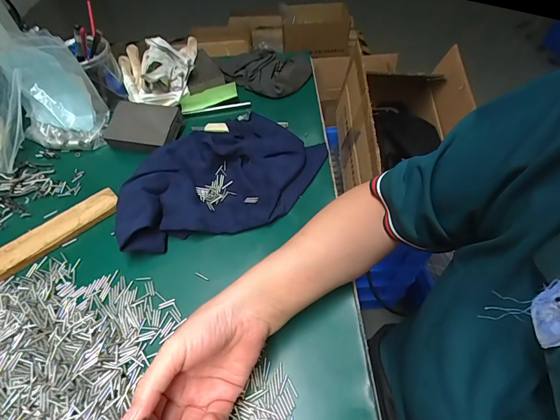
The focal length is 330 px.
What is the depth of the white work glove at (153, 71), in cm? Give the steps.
Edge pixels: (118, 60), (195, 60)
True size ≈ 13.1 cm
Size in the image = 195 - 118 = 77 px
Depth = focal length · true size / size in the image = 330 · 13.1 / 77 = 56.1 cm
